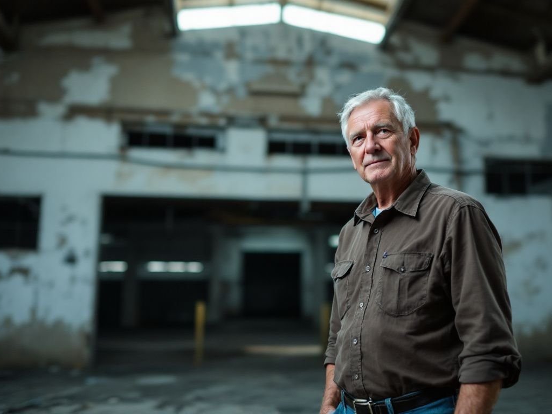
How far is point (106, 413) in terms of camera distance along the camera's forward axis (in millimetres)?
5038

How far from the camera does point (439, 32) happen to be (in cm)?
944

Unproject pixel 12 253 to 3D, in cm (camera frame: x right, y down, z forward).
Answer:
(-444, 78, 783)

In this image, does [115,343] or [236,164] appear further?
[115,343]

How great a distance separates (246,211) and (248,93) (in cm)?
328

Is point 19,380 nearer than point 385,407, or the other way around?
point 385,407

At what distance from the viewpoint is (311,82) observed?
900 centimetres

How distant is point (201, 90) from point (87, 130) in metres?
2.17

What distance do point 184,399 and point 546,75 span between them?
8.80 meters

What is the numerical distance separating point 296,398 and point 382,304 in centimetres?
462

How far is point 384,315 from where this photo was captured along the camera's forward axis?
5.16ft

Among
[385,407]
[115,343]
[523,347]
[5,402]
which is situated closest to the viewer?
[385,407]

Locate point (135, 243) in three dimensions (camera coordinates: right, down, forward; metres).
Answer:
(-5.17, 1.35, 17.11)

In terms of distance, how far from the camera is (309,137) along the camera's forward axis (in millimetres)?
9016

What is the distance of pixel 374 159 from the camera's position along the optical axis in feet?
5.80

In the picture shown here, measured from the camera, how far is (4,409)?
5083 mm

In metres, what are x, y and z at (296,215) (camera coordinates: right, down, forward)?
(0.62, 0.25, 14.15)

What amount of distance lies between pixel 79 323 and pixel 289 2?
22.7 ft

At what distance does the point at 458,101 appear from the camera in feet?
30.3

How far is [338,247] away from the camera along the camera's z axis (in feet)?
7.09

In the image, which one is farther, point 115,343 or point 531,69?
point 115,343

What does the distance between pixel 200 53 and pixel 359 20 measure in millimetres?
3162

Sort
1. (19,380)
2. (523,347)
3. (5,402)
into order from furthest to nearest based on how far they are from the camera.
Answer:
(523,347) > (19,380) > (5,402)
